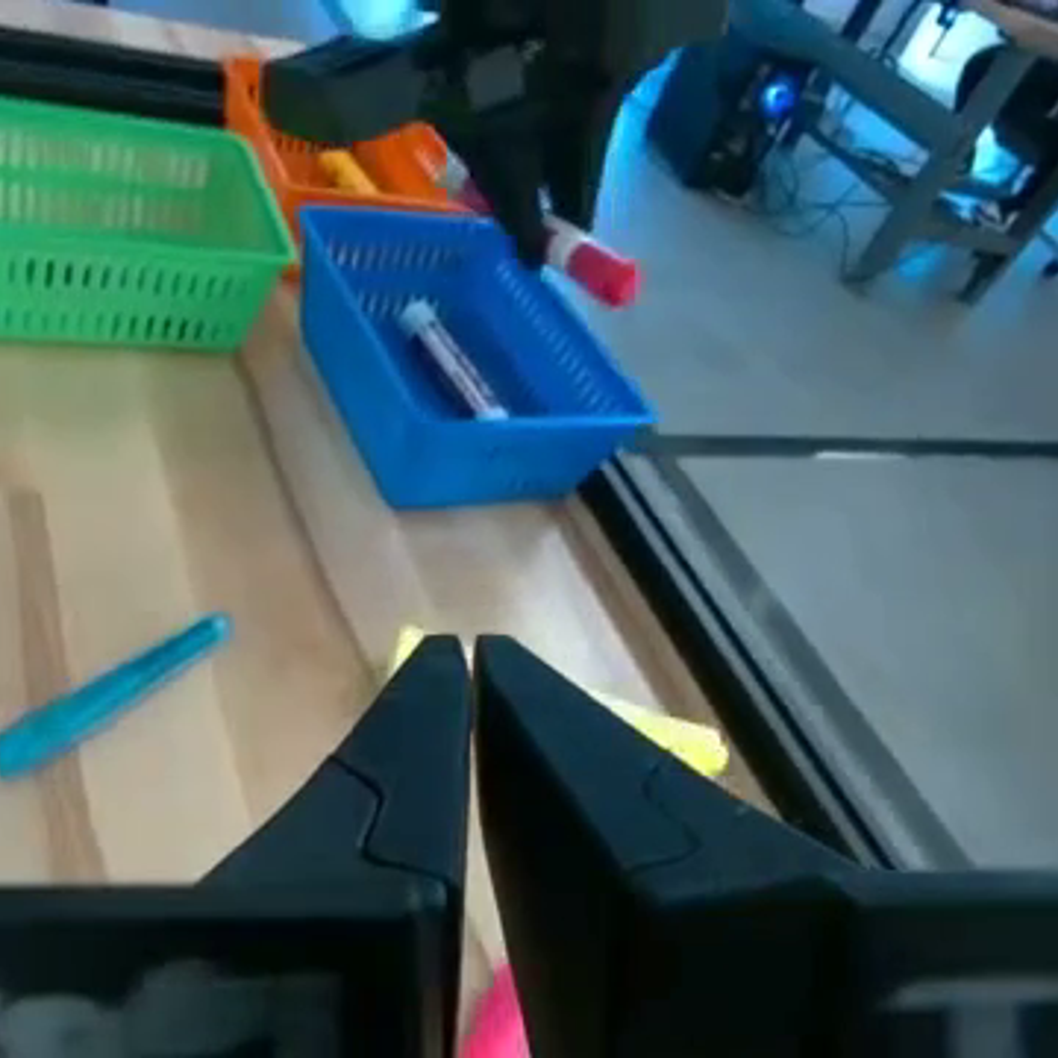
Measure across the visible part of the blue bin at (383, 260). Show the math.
Real size ≈ 16.6 cm
Opposite edges: (321, 207), (550, 494)
Size in the image = √((550 − 321)² + (494 − 207)²) = 367 px
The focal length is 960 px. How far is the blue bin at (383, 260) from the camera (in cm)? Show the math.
Distance = focal length × real size ÷ size in the image = 960 × 16.6 ÷ 367 = 43.4 cm
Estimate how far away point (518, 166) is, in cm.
33.6
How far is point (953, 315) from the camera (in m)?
3.115
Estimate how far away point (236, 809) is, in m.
0.278
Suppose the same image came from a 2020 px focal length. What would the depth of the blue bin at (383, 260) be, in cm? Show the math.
Distance = focal length × real size ÷ size in the image = 2020 × 16.6 ÷ 367 = 91.4 cm
